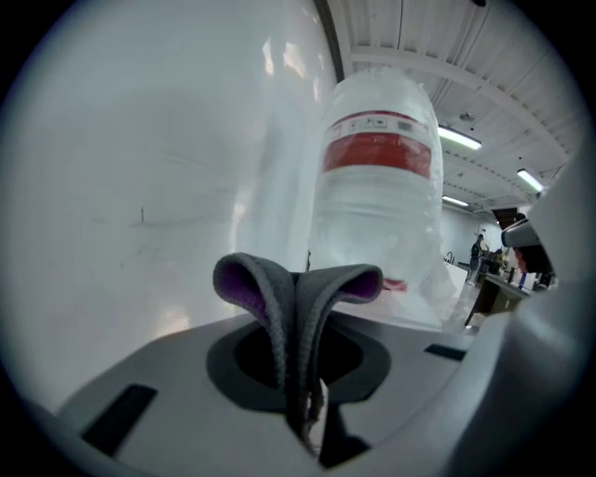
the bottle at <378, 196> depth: 19 cm
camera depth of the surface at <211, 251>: 26 cm
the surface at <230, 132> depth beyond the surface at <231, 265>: 16 cm
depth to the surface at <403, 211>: 18 cm
